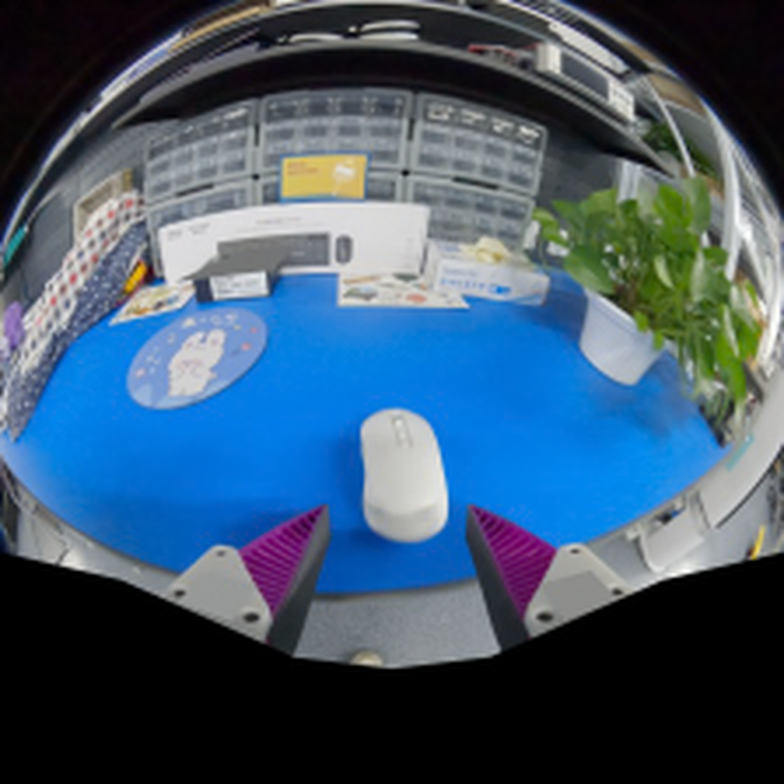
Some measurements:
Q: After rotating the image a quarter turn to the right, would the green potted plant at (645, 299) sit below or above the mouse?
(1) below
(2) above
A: 1
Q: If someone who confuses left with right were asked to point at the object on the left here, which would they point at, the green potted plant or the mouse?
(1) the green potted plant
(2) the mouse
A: 1
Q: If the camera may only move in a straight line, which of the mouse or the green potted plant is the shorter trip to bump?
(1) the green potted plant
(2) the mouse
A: 2
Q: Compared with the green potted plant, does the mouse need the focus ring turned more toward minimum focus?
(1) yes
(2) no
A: 1
